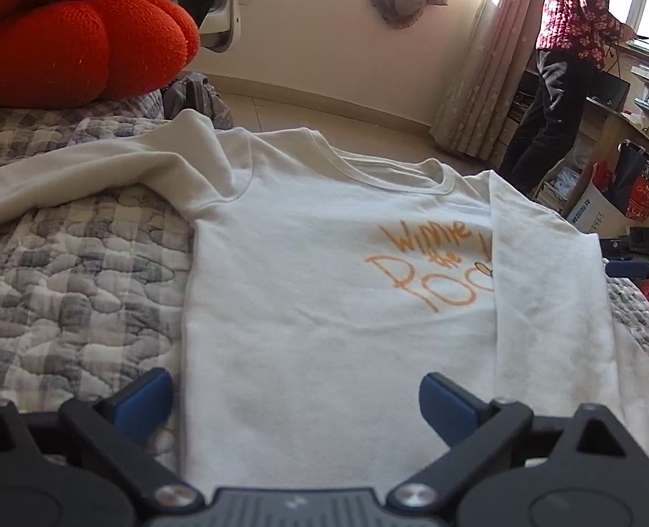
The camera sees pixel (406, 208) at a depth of 32.0 cm.
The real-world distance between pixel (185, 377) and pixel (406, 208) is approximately 23.1 cm.
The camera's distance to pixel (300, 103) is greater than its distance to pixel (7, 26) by 190.4 cm.
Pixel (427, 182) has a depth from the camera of 38.3 cm.
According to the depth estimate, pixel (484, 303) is 23.5 cm from the camera.
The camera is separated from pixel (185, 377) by 14.1 cm.
